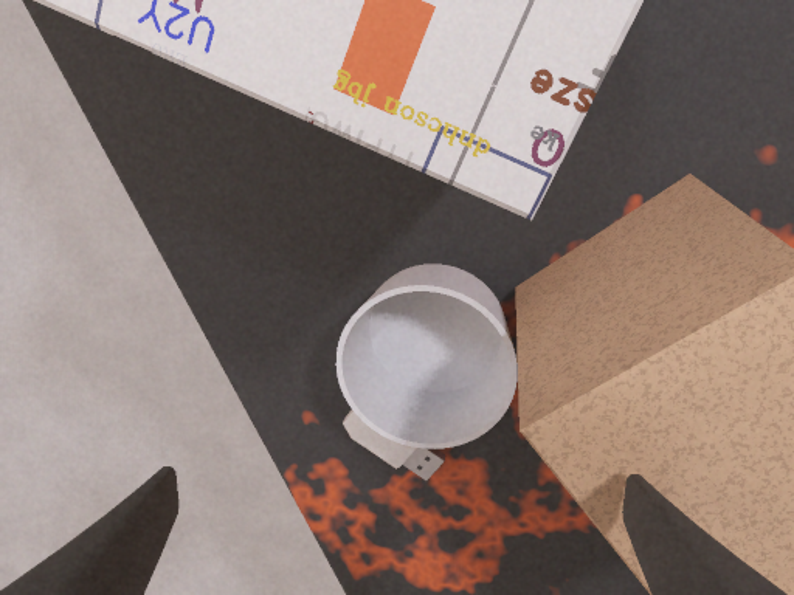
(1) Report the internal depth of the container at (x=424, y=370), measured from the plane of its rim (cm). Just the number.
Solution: 3.0
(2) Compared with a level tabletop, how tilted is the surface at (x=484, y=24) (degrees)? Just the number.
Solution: 0
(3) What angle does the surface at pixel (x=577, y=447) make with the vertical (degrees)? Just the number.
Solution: 90
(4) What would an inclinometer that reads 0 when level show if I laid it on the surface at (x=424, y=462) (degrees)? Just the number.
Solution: 0
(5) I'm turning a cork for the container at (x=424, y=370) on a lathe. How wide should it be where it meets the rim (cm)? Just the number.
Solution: 5.4
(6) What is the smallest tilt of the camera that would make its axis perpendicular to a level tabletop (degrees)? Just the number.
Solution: 23
